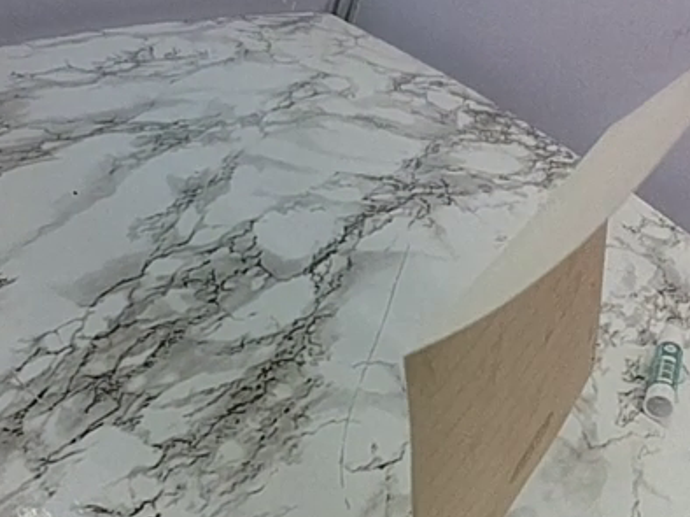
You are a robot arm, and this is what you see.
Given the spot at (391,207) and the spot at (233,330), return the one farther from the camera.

spot at (391,207)

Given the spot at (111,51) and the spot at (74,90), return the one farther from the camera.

spot at (111,51)

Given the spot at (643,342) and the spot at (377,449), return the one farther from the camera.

spot at (643,342)

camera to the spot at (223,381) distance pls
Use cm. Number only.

26.2

